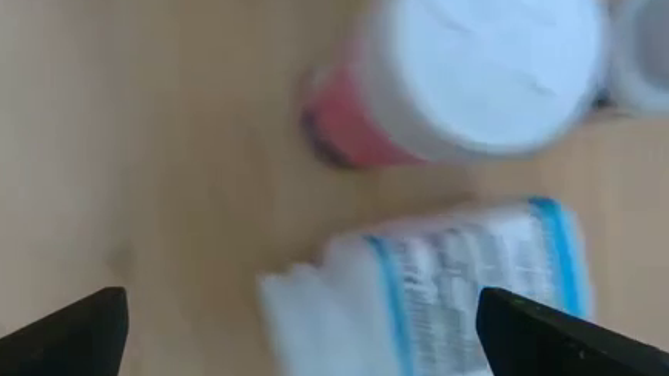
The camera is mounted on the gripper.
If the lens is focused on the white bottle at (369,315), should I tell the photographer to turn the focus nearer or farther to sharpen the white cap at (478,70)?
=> nearer
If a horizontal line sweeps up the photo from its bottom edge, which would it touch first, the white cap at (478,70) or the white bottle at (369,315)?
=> the white bottle
